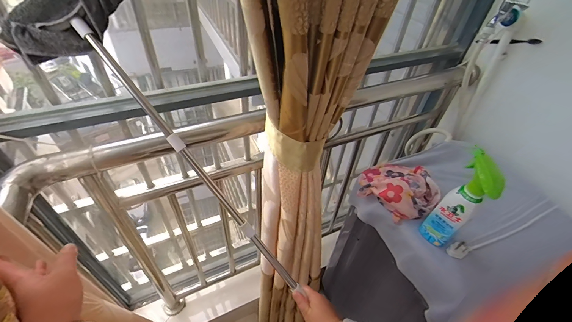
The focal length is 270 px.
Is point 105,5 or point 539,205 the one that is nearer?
point 105,5

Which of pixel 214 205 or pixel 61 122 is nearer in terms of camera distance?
pixel 61 122

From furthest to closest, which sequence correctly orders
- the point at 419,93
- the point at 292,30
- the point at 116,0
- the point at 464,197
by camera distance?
1. the point at 419,93
2. the point at 464,197
3. the point at 116,0
4. the point at 292,30

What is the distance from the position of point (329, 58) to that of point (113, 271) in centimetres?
127.9

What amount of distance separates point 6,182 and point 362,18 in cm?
65.0

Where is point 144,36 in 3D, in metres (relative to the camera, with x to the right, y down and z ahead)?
(-0.316, -0.278, 0.607)

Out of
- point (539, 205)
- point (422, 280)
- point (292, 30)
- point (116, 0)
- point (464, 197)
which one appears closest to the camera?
point (292, 30)

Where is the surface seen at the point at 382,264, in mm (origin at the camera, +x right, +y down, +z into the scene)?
(490, 527, 1376)

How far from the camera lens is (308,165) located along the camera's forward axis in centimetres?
45.9

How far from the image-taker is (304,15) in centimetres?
27.3

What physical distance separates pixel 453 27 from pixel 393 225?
33.72 inches

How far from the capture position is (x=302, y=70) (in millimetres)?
318

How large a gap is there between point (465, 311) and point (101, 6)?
2.917 ft

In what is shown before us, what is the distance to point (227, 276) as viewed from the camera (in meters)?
1.210

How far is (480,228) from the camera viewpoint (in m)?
0.651

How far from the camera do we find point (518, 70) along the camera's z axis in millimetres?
933

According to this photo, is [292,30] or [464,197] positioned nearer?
[292,30]

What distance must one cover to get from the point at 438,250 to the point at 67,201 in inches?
40.11

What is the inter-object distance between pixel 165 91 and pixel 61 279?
43.2 centimetres

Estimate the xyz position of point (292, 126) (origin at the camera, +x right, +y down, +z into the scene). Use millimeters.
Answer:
(10, -50, 396)

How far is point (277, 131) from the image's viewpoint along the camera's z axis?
43.4 centimetres

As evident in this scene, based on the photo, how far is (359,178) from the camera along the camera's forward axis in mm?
783

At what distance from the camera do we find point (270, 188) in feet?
1.844
